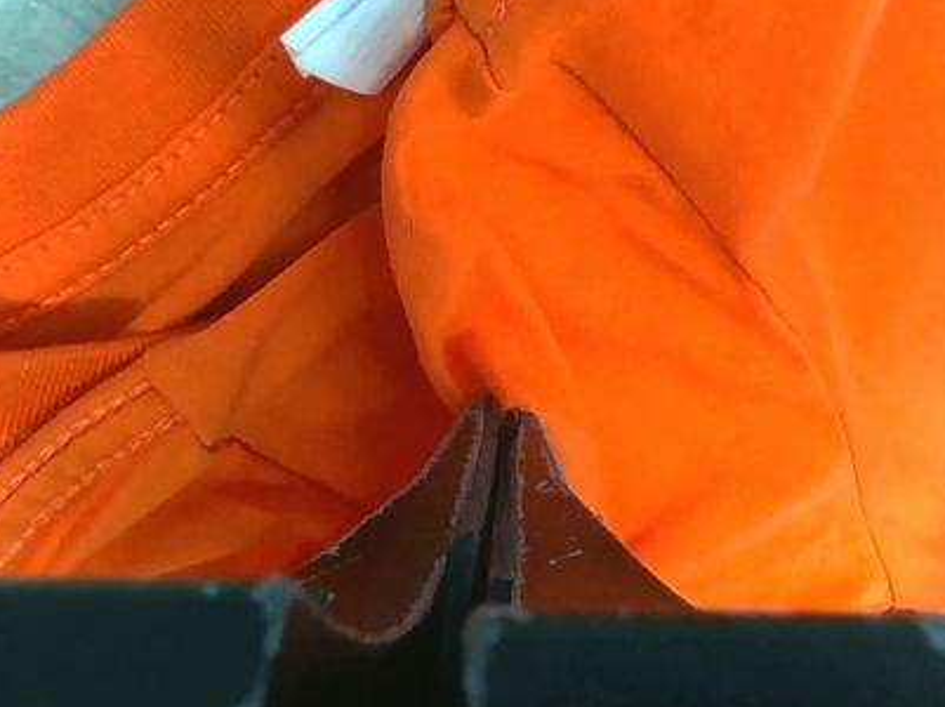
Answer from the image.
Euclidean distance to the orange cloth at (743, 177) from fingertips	5.8 cm
